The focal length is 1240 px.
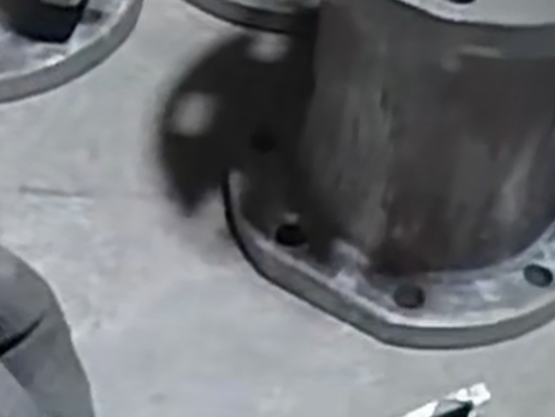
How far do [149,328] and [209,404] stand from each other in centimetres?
6.6

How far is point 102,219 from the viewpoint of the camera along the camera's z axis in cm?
77.9

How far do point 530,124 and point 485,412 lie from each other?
0.161 m

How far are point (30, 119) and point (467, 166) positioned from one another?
31.6 cm

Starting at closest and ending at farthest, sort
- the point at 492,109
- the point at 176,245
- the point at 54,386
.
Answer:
the point at 54,386 < the point at 492,109 < the point at 176,245

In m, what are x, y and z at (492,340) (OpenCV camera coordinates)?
(0.125, 0.077, 0.716)

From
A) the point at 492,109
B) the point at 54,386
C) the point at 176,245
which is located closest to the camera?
the point at 54,386

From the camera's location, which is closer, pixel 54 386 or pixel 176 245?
pixel 54 386

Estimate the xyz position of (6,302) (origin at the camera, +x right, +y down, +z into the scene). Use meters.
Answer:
(-0.075, 0.026, 0.348)

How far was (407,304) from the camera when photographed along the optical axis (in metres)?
0.710

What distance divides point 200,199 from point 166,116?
90 millimetres

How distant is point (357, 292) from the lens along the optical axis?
715 millimetres

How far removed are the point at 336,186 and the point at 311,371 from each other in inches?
4.20

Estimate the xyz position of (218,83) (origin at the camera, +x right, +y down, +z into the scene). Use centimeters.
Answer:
(-4.1, -8.8, 87.0)

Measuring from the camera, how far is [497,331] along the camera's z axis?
0.713m

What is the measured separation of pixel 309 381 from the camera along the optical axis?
69.8 centimetres

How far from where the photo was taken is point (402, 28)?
60.0cm

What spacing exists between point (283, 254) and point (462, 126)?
0.138 m

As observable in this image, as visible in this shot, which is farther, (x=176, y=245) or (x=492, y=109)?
(x=176, y=245)

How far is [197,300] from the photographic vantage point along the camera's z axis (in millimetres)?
737

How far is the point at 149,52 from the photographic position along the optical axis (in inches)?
34.65

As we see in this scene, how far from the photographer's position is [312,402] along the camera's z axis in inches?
26.95
